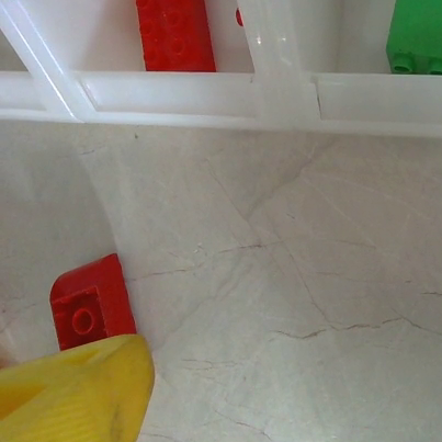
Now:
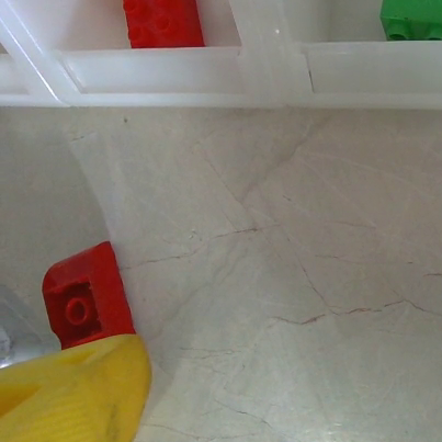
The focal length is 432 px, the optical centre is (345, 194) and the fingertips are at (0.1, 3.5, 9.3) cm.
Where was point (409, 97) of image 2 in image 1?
[411, 126]
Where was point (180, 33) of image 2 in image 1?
[193, 57]
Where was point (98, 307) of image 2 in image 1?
[105, 317]
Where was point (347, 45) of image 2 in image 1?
[354, 76]
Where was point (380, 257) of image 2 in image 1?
[379, 275]
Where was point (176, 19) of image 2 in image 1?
[189, 43]
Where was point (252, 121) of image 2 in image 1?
[259, 141]
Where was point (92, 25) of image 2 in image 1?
[110, 48]
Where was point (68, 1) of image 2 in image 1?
[88, 24]
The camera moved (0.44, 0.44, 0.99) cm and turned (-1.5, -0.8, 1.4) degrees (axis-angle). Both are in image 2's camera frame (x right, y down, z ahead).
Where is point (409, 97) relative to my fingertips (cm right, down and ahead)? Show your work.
Match in image 1: (411, 126)
Lens distortion: small
Corrected for the turn = (411, 126) rotated by (1.5, 0.8, -1.4) degrees = (416, 113)
Parallax in y = 113 − 97 = 16 px
Pixels from centre = 113 − 194 = -81 px
Depth = (focal length × move down − pixels from centre × move ahead) / parallax = (432 × 0.44 − (-81) × 0.99) / 16 = (190.08 − (-80.19)) / 16 = 270.27 / 16 = 16.9 cm
Right of the camera = (x − centre x) × depth / focal length = (409 − 345) × 16.9 / 432 = 2.5 cm
Down from the camera = (y − centre y) × depth / focal length = (97 − 194) × 16.9 / 432 = -3.8 cm
From the fingertips = (right, down, depth) − fingertips = (2.5, -3.8, 16.9) − (0.1, 3.5, 9.3) = (2.4, -7.3, 7.6) cm
Between the fingers? no
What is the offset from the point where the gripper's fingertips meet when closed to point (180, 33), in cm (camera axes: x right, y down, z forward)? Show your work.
Match in image 1: (193, 57)
Lens distortion: small
Corrected for the turn = (193, 57) rotated by (1.5, 0.8, -1.4) degrees = (195, 49)
Parallax in y = 49 − 33 = 16 px
Pixels from centre = 49 − 194 = -145 px
Depth = (focal length × move down − pixels from centre × move ahead) / parallax = (432 × 0.44 − (-145) × 0.99) / 16 = (190.08 − (-143.55)) / 16 = 333.63 / 16 = 20.9 cm
Right of the camera ≈ -8.1 cm
Down from the camera ≈ -7.9 cm
From the fingertips = (right, down, depth) − fingertips = (-8.1, -7.9, 20.9) − (0.1, 3.5, 9.3) = (-8.2, -11.4, 11.6) cm
Between the fingers? no
